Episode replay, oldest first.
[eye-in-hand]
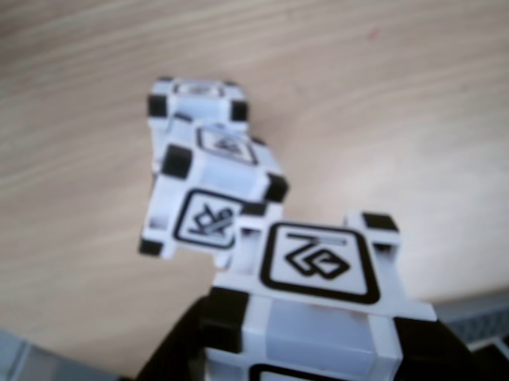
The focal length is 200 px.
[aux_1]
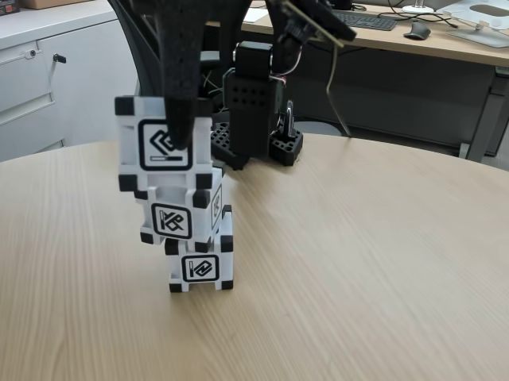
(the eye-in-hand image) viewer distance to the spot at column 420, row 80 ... 15.8 cm
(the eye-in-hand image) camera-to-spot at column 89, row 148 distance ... 17.7 cm
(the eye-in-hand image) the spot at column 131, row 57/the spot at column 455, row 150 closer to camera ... the spot at column 131, row 57
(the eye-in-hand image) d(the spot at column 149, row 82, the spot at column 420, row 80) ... 22.0 cm
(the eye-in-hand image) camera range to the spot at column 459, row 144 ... 17.8 cm
